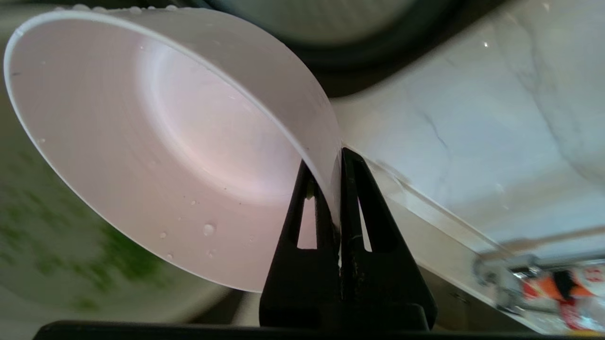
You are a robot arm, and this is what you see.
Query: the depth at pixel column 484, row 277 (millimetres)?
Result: The camera is 648 mm from pixel column 484, row 277.
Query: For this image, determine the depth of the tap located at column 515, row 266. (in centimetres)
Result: Somewhere near 59 cm.
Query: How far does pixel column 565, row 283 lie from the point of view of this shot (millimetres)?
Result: I'd say 580 mm.
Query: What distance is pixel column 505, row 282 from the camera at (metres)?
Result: Approximately 0.60 m.
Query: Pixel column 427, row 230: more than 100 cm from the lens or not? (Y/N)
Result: N
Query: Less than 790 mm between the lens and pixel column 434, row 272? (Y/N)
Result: Y
